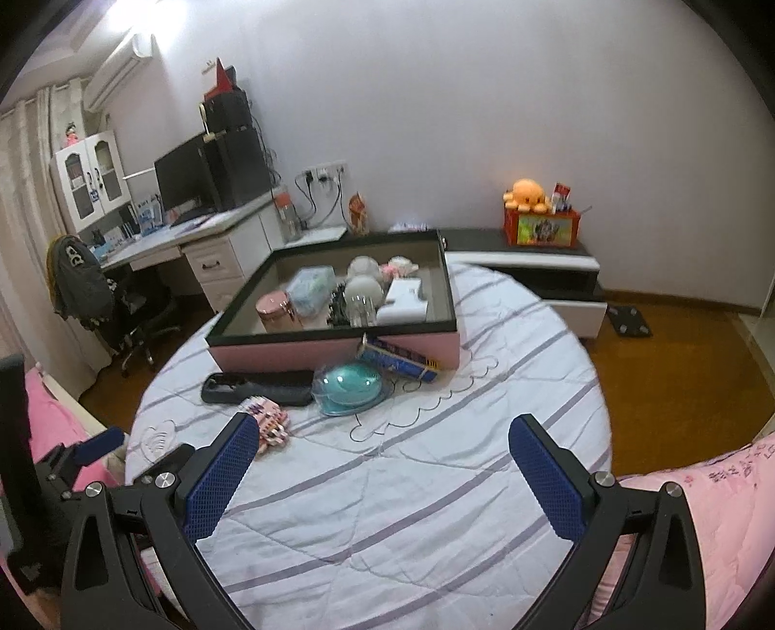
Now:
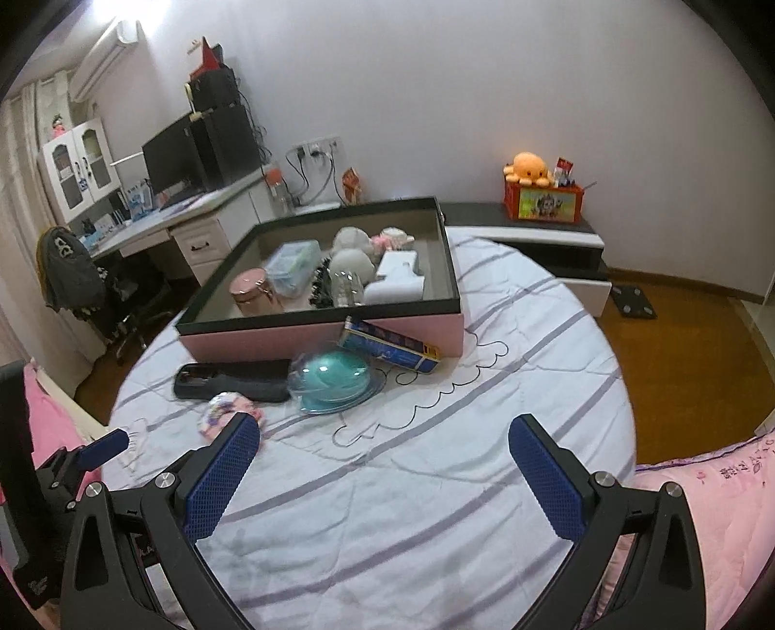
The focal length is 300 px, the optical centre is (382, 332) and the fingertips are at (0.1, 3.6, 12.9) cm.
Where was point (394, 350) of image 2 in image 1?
[402, 363]
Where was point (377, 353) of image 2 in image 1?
[388, 365]
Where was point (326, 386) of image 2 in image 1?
[345, 391]
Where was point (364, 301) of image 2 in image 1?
[376, 322]
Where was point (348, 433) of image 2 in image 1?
[363, 431]
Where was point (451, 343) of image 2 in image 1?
[449, 357]
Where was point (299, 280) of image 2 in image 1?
[316, 302]
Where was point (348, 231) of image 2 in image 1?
[361, 260]
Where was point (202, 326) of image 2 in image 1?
[230, 340]
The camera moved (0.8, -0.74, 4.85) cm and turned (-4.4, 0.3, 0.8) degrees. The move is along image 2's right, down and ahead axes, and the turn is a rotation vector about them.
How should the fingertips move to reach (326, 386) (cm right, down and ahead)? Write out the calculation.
Same point in image 1: (345, 391)
Lens distortion: small
Corrected for the turn = (345, 391) rotated by (4.4, -0.3, -0.8) degrees = (345, 368)
Shift in x = 345 - 326 = 19 px
Pixels from centre = 345 - 382 = -37 px
Depth = (focal length * move right - pixels from centre * move ahead) / shift = (300 * 0.8 - (-37) * 4.85) / 19 = (240 - (-179.45)) / 19 = 419.45 / 19 = 22.1 cm
Right of the camera = (x - centre x) * depth / focal length = (326 - 382) * 22.1 / 300 = -4.1 cm
Down from the camera = (y - centre y) * depth / focal length = (386 - 332) * 22.1 / 300 = 4.0 cm
Offset = (right, down, depth) - fingertips = (-4.1, 4.0, 22.1) - (0.1, 3.6, 12.9) = (-4.2, 0.4, 9.2) cm
If I closed now, would that point be between the fingertips? no
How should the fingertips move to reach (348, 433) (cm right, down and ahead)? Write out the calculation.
Same point in image 1: (363, 431)
Lens distortion: small
Corrected for the turn = (363, 431) rotated by (4.4, -0.3, -0.8) degrees = (363, 406)
Shift in y = 406 - 433 = -27 px
Pixels from centre = 406 - 332 = 74 px
Depth = (focal length * move down - pixels from centre * move ahead) / shift = (300 * (-0.74) - 74 * 4.85) / (-27) = (-222 - 358.9) / (-27) = -580.9 / (-27) = 21.5 cm
Right of the camera: about -2.5 cm
Down from the camera: about 7.6 cm
Offset = (right, down, depth) - fingertips = (-2.5, 7.6, 21.5) - (0.1, 3.6, 12.9) = (-2.6, 4.0, 8.6) cm
If I closed now, would that point be between the fingertips? no
